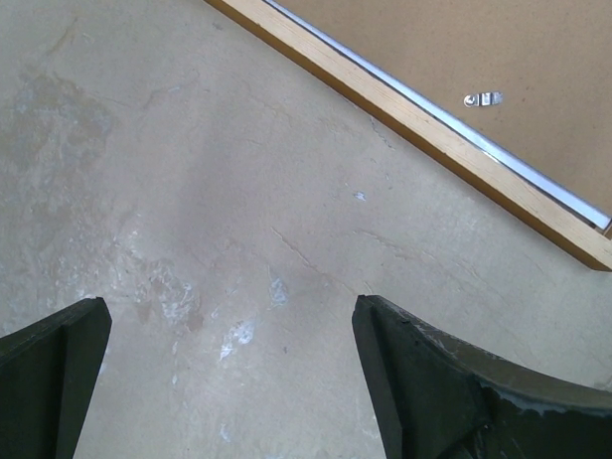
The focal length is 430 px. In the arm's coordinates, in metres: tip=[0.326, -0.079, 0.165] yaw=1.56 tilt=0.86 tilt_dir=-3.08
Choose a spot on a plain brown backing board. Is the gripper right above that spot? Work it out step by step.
Plain brown backing board: at (568, 51)
Going straight down, the gripper lands at: (260, 277)
Gap right in the image ≈ 0.210 m
Gap up in the image ≈ 0.155 m
Image right, in the arm's axes = (cos(yaw), sin(yaw)) = (cos(1.56), sin(1.56)) = (0.011, 1.000)
Image up, in the arm's axes = (-sin(yaw), cos(yaw)) = (-1.000, 0.011)
Move = gap right × image right + gap up × image up = 0.210 × (0.011, 1.000) + 0.155 × (-1.000, 0.011) = (-0.153, 0.212) m
Target = tip + move = (0.326, -0.079) + (-0.153, 0.212) = (0.173, 0.133) m
Length of the move = √((-0.153)² + 0.212²) = 0.261 m
Lined up (within 0.02 m)? 0.261 ≥ 0.02, so no
